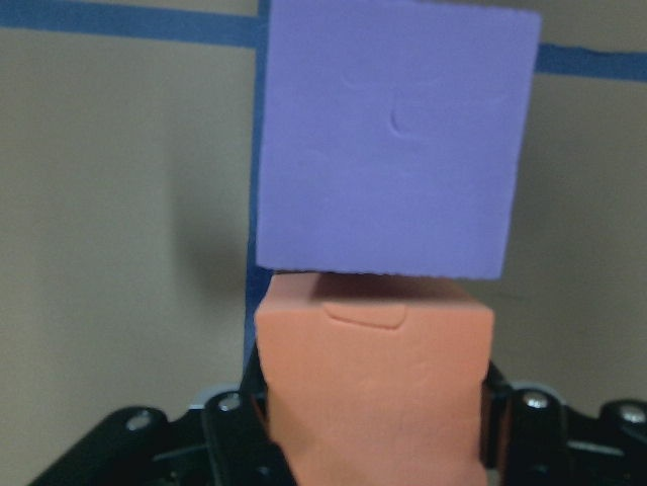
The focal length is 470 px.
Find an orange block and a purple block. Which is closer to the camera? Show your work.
Orange block: at (374, 359), depth: about 11.9 cm
Purple block: at (396, 98), depth: about 9.8 cm
Compare the depths: 9.8 < 11.9
Closer: purple block
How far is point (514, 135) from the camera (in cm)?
9.9
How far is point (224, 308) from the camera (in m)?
0.172
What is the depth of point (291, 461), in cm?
12.3
